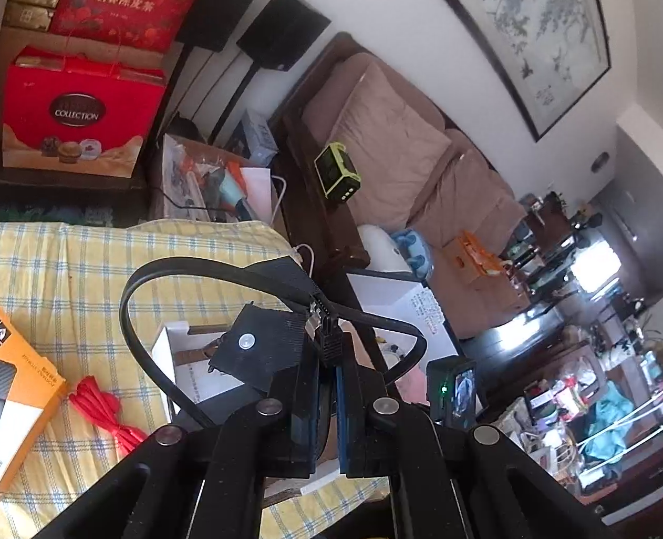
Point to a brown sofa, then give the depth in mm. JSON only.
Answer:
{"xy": [397, 132], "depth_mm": 1043}

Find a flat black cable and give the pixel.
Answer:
(126,313)

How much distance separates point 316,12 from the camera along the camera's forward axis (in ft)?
2.185

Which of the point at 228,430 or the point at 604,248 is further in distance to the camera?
the point at 604,248

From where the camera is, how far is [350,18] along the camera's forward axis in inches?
34.18

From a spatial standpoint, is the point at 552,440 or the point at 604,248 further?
the point at 604,248

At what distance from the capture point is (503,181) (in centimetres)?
183.1

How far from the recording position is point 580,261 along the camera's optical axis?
343.6 cm

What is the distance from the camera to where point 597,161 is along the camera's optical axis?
7.915ft

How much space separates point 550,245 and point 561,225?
267mm

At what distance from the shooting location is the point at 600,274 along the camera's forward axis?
10.531 feet

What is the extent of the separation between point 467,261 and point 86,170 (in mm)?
1557

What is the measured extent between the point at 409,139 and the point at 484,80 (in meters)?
0.682

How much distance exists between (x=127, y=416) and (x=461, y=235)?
63.99 inches

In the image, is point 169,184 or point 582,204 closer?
point 169,184

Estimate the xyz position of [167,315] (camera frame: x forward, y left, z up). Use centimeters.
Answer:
(32.4, 18.1, -5.2)

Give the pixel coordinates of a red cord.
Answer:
[103,411]

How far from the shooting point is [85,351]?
237 mm

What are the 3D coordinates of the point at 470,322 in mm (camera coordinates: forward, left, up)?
(1485, -685, -262)

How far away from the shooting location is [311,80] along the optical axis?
0.980 metres

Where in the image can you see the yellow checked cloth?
[40,280]
